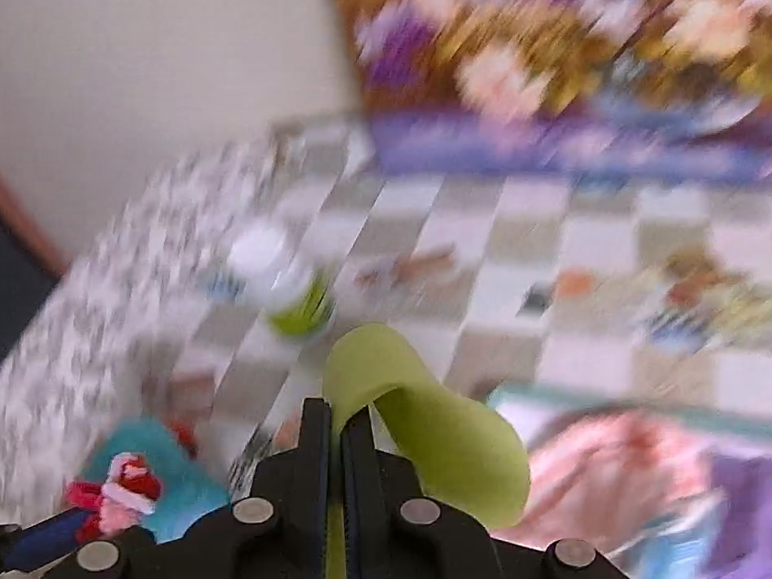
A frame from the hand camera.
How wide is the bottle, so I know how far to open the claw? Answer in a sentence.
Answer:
In reality, the bottle is 5.4 cm wide.
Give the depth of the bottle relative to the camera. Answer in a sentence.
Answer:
From the lens, the bottle is about 38.5 cm away.
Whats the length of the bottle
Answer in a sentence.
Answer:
End to end, the bottle spans about 10.5 cm.
